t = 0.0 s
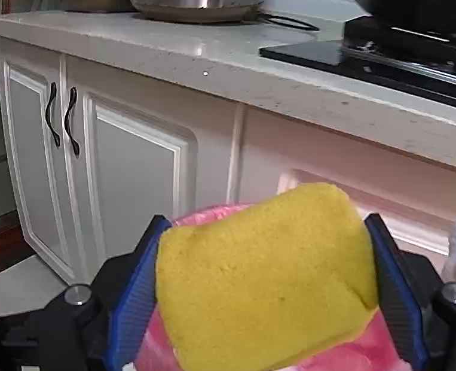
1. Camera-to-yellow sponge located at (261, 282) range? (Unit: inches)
about 4.0 inches
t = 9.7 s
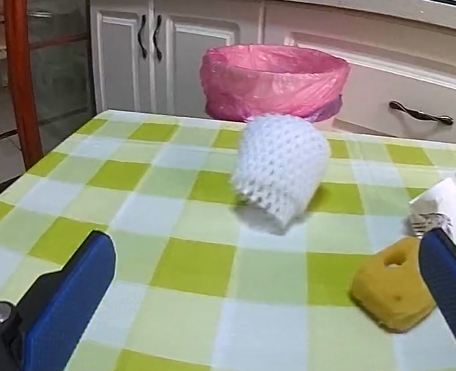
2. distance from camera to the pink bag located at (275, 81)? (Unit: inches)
about 19.7 inches
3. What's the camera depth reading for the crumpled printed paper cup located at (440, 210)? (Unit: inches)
about 10.2 inches
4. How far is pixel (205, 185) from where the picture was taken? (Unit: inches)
about 14.9 inches
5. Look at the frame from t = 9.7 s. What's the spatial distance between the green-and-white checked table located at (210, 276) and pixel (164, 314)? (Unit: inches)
about 1.9 inches
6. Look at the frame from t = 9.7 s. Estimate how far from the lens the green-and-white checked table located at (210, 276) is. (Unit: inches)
about 10.7 inches
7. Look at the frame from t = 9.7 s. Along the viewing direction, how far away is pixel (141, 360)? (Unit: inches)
about 8.1 inches
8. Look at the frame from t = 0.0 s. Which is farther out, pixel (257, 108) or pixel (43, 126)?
pixel (43, 126)
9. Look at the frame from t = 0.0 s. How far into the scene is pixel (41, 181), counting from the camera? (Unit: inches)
about 32.3 inches
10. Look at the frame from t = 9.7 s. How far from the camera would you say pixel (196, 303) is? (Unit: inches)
about 9.7 inches
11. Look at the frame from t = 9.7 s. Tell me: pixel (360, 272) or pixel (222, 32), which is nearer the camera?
pixel (360, 272)
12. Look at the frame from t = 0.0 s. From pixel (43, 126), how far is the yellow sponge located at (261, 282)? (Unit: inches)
about 29.6 inches
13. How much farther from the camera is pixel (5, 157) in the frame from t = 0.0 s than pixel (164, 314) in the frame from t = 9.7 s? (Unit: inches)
34.5 inches
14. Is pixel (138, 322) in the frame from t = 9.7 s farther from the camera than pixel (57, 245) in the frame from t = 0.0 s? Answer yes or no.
no
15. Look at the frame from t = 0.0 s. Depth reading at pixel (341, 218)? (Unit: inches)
about 4.3 inches
